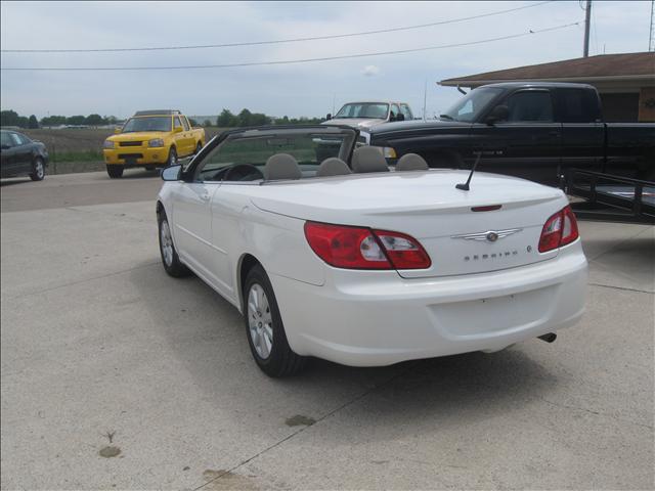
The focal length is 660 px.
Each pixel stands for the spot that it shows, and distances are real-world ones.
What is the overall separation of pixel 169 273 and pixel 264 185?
2861mm

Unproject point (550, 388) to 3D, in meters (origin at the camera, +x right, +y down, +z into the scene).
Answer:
(1.27, 0.82, 3.76)

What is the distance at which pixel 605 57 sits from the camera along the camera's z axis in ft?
68.5

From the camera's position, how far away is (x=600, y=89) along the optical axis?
19625 millimetres

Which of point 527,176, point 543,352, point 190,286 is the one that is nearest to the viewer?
point 543,352

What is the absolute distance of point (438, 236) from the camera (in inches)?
131

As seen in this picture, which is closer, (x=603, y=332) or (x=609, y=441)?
(x=609, y=441)

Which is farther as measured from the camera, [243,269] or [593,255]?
[593,255]

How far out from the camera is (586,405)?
3.52 meters

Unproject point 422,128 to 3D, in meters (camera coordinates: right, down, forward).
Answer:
(1.26, -1.56, 8.73)

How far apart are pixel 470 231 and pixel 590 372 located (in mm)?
1327

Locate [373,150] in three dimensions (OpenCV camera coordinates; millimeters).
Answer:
(329, -683, 4734)

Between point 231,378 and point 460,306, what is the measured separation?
1.60 meters

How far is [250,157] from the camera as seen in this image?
18.4 feet

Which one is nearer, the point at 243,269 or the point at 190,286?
the point at 243,269

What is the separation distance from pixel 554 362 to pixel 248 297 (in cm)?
197

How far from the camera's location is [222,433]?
11.2ft

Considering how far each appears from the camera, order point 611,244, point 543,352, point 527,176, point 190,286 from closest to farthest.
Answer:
point 543,352, point 190,286, point 611,244, point 527,176

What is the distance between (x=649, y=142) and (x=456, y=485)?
7692mm

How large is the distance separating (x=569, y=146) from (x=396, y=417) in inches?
265

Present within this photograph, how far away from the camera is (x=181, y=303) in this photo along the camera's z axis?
19.1ft

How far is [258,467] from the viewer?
3.05m

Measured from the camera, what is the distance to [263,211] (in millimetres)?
3904
